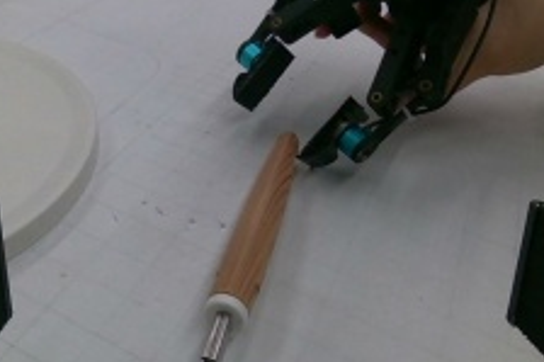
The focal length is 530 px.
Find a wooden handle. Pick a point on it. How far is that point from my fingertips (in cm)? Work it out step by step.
Where the fingertips would meet: at (251, 227), depth ≈ 11.4 cm
Wooden handle: at (253, 234), depth ≈ 21.9 cm
Forward = object depth - fingertip depth = 21.9 - 11.4 = 10.5 cm
Right of the fingertips ≈ 1.0 cm
Down from the fingertips ≈ 1.0 cm
Distance = sqrt(forward^2 + right^2 + down^2) = sqrt(10.5^2 + 1.0^2 + 1.0^2) = 10.6 cm
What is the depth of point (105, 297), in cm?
21.3
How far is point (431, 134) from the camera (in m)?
0.324
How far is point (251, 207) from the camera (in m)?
0.233
